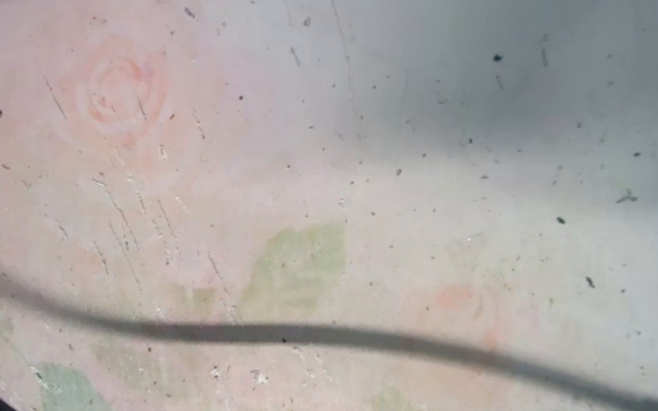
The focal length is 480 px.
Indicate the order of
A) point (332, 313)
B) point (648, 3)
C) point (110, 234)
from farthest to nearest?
1. point (110, 234)
2. point (332, 313)
3. point (648, 3)

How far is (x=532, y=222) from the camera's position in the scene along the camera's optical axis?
0.500ft

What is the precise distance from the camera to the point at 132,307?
0.20 m

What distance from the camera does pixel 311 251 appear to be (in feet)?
0.58

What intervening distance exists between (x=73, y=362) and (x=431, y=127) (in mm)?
176

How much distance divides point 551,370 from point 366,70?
0.11m

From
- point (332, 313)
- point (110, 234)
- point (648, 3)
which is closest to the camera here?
point (648, 3)

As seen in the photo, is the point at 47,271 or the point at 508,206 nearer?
the point at 508,206

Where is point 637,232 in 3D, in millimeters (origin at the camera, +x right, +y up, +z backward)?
(98, -8, -144)

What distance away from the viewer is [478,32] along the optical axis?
15.1 cm

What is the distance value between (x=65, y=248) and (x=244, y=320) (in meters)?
0.08

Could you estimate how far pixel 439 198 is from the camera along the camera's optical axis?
160mm

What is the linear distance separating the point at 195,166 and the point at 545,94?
0.12 meters

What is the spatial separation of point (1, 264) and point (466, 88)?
20.4 centimetres

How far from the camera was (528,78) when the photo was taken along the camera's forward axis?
0.485 ft

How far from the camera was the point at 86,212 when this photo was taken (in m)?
0.20

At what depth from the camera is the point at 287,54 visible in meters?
0.17

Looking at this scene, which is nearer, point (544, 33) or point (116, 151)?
point (544, 33)

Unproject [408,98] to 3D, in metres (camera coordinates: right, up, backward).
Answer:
(0.027, 0.033, -0.159)

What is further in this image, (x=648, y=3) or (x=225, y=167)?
(x=225, y=167)

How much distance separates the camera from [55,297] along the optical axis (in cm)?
21.1

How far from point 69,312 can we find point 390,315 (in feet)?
0.45

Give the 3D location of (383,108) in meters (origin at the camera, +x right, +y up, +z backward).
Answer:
(0.019, 0.031, -0.162)
